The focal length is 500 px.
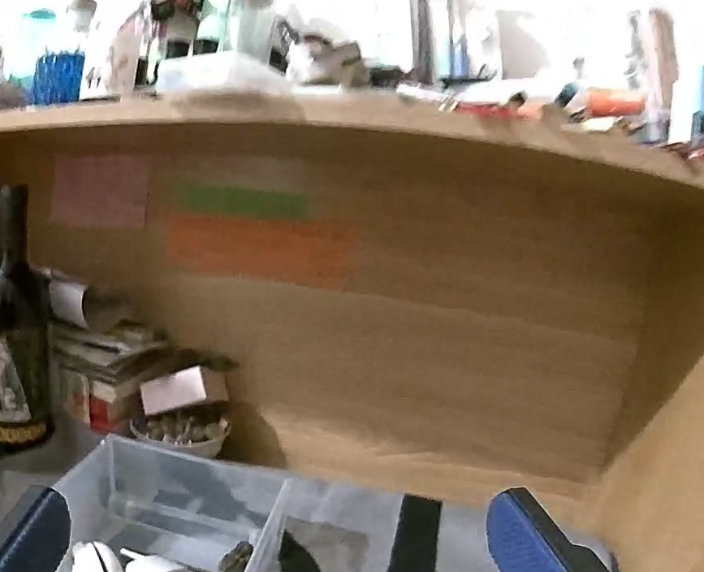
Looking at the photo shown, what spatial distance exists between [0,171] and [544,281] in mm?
668

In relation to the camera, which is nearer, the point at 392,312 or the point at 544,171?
the point at 544,171

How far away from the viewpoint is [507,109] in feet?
0.87

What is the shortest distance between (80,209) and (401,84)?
1.449 ft

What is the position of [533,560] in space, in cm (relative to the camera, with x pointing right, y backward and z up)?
(3.9, -8.6, -5.3)

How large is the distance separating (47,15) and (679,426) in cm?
71.7

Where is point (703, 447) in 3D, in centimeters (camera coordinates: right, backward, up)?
(26.9, -29.2, -10.5)

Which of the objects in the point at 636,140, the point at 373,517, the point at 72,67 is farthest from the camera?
the point at 373,517

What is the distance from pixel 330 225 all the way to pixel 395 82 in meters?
0.23

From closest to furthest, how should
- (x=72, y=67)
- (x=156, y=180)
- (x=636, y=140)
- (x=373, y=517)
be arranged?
1. (x=636, y=140)
2. (x=72, y=67)
3. (x=373, y=517)
4. (x=156, y=180)

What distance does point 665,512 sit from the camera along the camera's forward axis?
316 millimetres

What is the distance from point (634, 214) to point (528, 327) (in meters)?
0.16

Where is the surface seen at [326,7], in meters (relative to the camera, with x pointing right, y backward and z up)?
(-0.017, -0.491, 0.308)

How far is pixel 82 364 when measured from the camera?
17.20 inches

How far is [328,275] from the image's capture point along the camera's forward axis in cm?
51.1

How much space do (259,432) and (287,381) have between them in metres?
0.07

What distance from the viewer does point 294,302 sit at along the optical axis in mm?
520

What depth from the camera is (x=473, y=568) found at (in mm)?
383

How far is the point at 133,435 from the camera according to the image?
0.47 meters

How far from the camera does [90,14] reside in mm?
351

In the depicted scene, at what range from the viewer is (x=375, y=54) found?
0.44 m

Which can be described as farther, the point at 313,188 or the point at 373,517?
the point at 313,188

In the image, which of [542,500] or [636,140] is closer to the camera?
[636,140]
